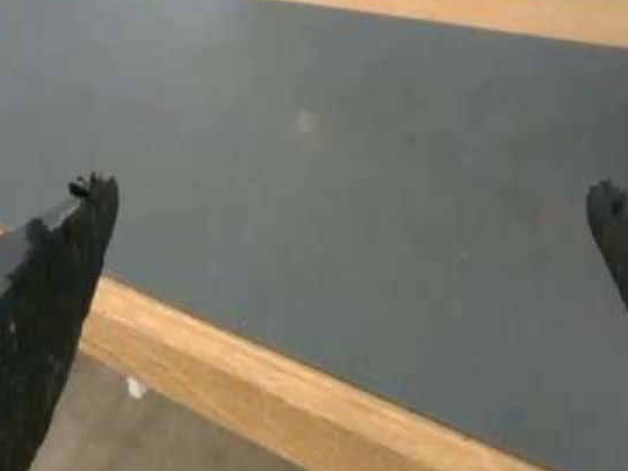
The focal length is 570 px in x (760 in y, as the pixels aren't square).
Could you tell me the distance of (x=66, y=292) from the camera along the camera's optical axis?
0.349 feet

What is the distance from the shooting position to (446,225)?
0.997ft

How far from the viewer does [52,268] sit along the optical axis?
0.332 feet

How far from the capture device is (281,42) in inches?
20.64

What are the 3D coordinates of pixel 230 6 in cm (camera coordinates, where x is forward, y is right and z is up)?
(61.2, -9.3, 19.0)

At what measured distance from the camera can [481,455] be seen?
195 millimetres

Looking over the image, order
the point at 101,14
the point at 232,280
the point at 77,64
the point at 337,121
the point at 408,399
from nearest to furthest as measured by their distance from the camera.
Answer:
the point at 408,399
the point at 232,280
the point at 337,121
the point at 77,64
the point at 101,14

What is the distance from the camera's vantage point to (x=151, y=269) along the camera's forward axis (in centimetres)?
27.8

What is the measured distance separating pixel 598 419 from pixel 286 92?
0.291 meters

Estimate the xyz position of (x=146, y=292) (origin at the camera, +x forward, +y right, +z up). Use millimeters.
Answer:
(267, -79, -20)

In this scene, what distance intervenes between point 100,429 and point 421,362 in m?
1.206

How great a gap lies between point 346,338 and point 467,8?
458 millimetres

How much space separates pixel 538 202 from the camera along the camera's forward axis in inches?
12.55

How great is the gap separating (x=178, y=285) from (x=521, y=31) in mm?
420

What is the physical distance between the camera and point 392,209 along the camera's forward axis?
1.035ft

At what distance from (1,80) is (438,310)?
1.293 ft

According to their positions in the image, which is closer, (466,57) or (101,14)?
(466,57)

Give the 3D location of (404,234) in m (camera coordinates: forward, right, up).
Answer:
(0.297, 0.047, 0.000)

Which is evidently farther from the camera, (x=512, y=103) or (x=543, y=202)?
(x=512, y=103)

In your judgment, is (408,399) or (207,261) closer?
(408,399)

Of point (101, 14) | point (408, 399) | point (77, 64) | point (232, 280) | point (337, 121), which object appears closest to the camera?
point (408, 399)

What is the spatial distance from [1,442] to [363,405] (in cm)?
14.8

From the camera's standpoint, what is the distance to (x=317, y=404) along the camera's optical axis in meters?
0.216
